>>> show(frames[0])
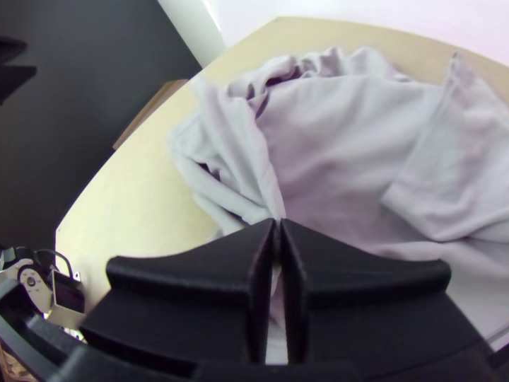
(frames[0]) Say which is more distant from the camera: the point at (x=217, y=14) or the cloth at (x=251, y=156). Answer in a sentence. The point at (x=217, y=14) is further.
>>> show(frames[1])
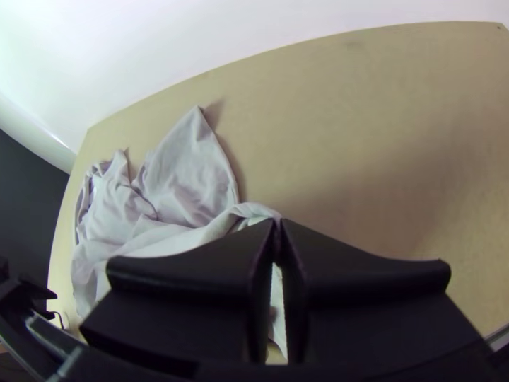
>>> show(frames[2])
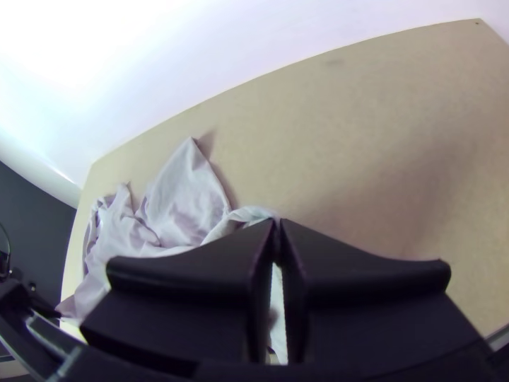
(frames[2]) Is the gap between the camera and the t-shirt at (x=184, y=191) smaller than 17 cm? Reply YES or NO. NO
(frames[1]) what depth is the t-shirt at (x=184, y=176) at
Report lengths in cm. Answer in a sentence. The camera is 35 cm from the t-shirt at (x=184, y=176).
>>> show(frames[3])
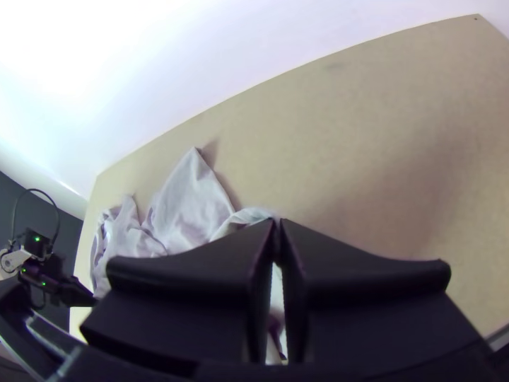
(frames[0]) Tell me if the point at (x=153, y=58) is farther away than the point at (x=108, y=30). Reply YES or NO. YES
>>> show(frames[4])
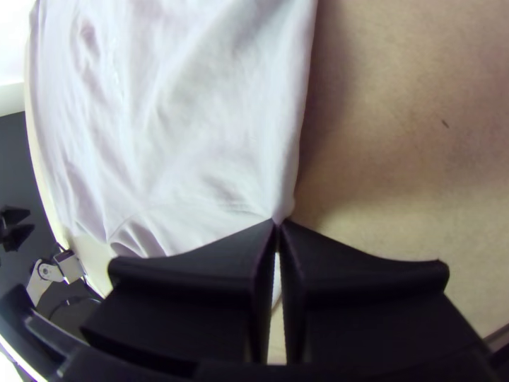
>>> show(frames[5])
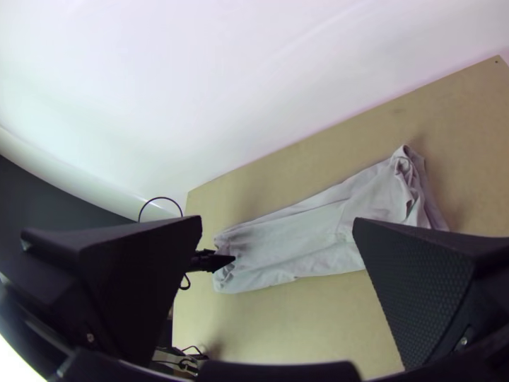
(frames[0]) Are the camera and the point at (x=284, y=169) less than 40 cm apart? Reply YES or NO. YES
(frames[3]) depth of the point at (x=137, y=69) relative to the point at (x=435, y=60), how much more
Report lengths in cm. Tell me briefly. 19 cm, approximately.
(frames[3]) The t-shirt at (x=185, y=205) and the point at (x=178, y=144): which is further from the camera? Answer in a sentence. The point at (x=178, y=144) is further away.
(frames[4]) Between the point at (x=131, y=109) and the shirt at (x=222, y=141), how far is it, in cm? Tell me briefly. About 9 cm, straight-line.
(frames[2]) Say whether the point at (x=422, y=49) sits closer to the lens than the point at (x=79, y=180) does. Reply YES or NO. YES
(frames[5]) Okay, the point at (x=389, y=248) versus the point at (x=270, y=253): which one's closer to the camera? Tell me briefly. Should be the point at (x=389, y=248).
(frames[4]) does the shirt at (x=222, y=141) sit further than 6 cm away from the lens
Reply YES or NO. YES
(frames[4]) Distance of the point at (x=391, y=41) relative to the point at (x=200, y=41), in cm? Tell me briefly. Around 10 cm.
